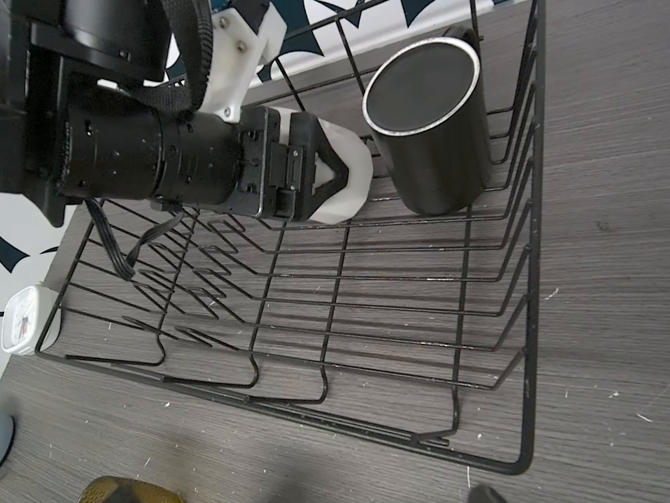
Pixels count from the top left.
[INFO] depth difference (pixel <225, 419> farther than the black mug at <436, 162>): 8.5 centimeters
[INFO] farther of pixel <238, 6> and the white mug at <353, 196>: the white mug at <353, 196>
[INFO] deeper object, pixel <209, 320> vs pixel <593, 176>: pixel <209, 320>
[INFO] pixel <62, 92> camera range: 18.3 centimeters
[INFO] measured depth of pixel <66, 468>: 44.3 centimeters
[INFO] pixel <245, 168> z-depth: 26.6 centimeters
